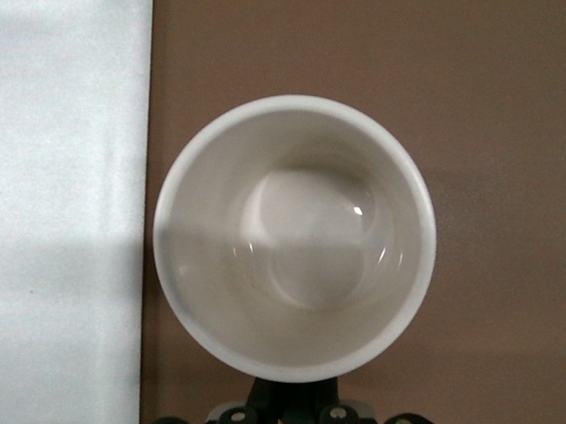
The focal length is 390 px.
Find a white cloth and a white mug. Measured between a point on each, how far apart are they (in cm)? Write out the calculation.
White cloth: at (74, 55), depth ≈ 21.6 cm
White mug: at (295, 218), depth ≈ 20.4 cm
Gap in the image plane ≈ 15.6 cm
Depth gap = 21.6 - 20.4 = 1.2 cm
Total distance = √(gap in the image plane² + depth gap²) = √(15.6² + 1.2²) = 15.6 cm
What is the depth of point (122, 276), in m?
0.218
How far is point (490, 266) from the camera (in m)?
0.218
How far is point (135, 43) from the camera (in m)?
0.217
